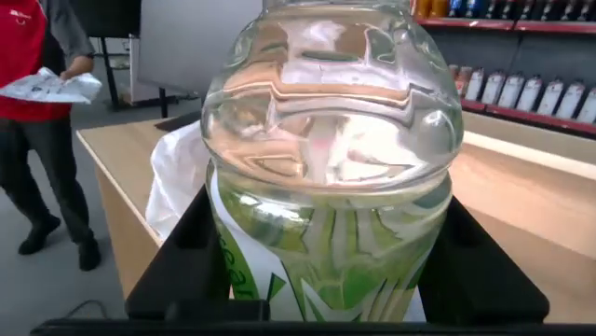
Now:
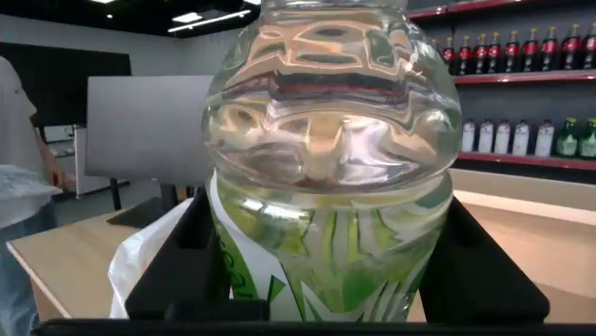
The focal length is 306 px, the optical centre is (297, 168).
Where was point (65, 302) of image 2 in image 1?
[121, 183]
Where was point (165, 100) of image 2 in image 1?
[211, 18]
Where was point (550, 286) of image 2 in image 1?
[548, 238]
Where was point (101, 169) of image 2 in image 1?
[150, 79]
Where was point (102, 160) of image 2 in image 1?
[154, 72]
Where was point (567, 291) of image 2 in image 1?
[562, 244]
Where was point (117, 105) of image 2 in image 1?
[169, 19]
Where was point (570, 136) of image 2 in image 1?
out of view
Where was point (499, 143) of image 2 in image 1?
[564, 105]
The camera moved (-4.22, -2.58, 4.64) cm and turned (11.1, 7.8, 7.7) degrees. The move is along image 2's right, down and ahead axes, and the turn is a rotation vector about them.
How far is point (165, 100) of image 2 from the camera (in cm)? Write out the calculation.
In image 1: (211, 18)
Lens distortion: small
With the camera's turn undone = (211, 18) rotated by (-11.1, -7.8, -7.7) degrees = (156, 95)
Disparity in x = 156 - 165 = -9 px, too small to triangulate
Depth ≈ 82.3 cm
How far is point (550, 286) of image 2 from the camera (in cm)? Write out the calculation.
In image 1: (548, 238)
Lens distortion: small
With the camera's turn undone = (548, 238) rotated by (-11.1, -7.8, -7.7) degrees = (506, 263)
Disparity in x = 506 - 550 = -44 px
Pixels from centre = 506 - 297 = 209 px
Depth = (focal length · move right - pixels from centre · move ahead) / disparity = (306 · (-4.22) - 209 · 4.64) / (-44) = (-1291.32 - 969.76) / (-44) = -2261.08 / (-44) = 51.4 cm
